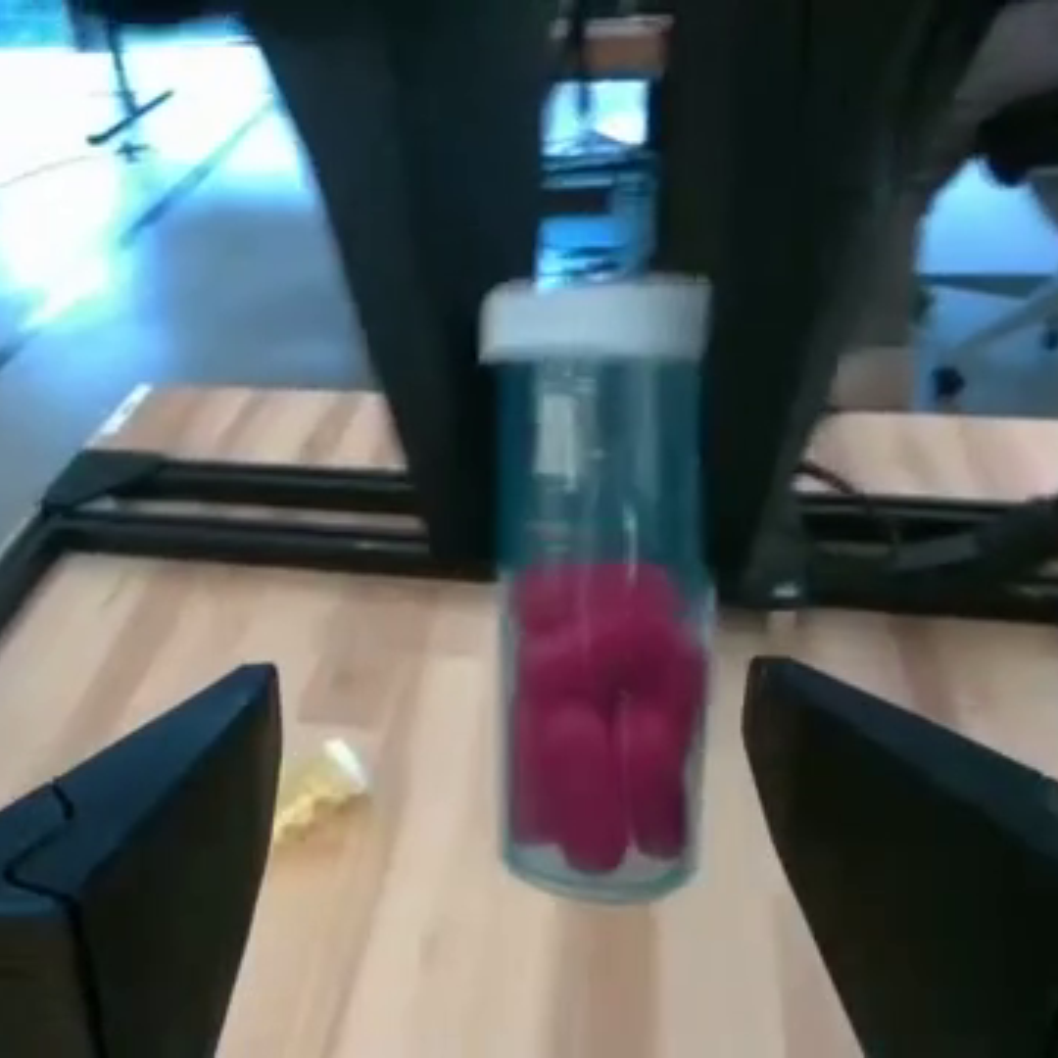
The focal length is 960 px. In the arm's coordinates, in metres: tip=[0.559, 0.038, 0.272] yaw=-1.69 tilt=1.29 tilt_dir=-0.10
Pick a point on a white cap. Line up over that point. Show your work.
White cap: at (621, 318)
Where the gripper would land: (512, 704)
Gap right in the image: about 0.011 m
Gap up in the image: about 0.004 m
Image right, in the arm's axes = (cos(yaw), sin(yaw)) = (cos(-1.69), sin(-1.69)) = (-0.119, -0.993)
Image up, in the arm's axes = (-sin(yaw), cos(yaw)) = (0.993, -0.119)
Move = gap right * image right + gap up * image up = 0.011 * (-0.119, -0.993) + 0.004 * (0.993, -0.119) = (0.003, -0.011) m
New position = tip + move = (0.559, 0.038) + (0.003, -0.011) = (0.562, 0.027) m
Length of the move = sqrt(0.003^2 + (-0.011)^2) = 0.011 m
Lined up to begin with (within 0.02 m)? 0.011 < 0.02, so yes
